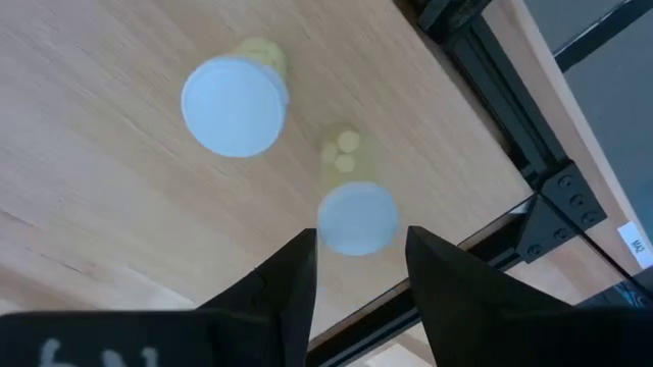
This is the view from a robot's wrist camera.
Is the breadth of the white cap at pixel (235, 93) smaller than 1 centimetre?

no

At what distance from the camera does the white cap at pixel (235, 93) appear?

7.9 centimetres

